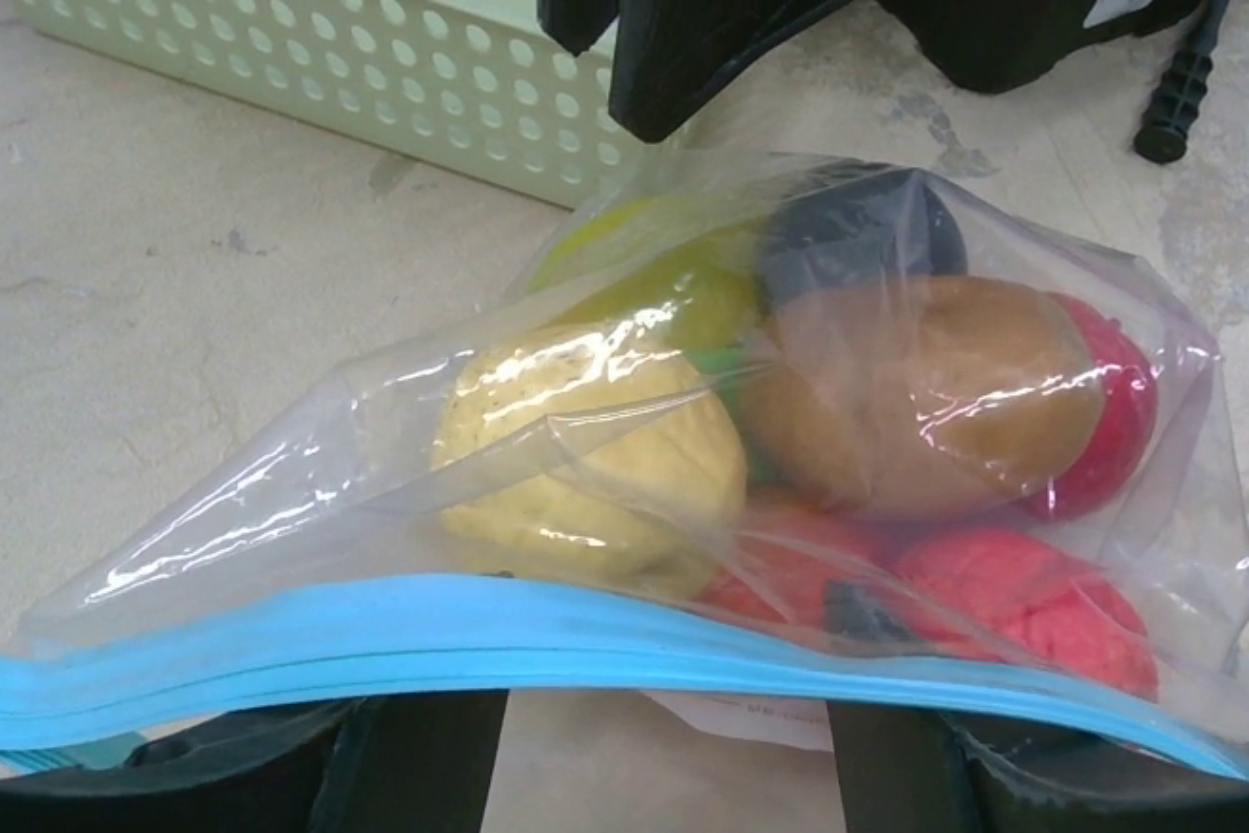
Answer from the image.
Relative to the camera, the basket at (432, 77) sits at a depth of 27.9 centimeters.
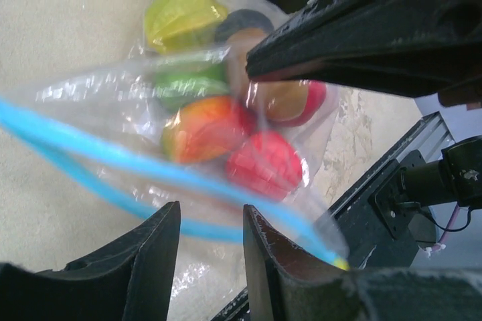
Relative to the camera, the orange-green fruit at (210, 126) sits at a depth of 23.4 centimeters.
